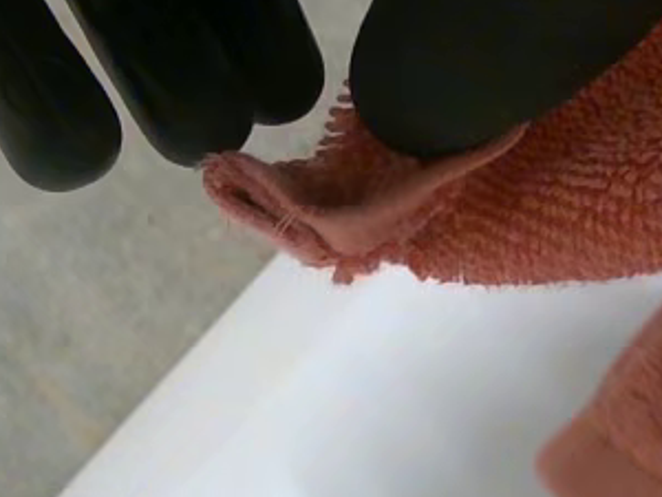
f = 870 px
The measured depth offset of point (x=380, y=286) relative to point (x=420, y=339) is 59 mm.
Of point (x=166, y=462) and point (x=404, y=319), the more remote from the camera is point (x=166, y=462).
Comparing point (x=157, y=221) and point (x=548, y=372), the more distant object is point (x=157, y=221).
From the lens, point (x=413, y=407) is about 249 mm away.
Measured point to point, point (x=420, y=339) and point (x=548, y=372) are 71 mm apart.
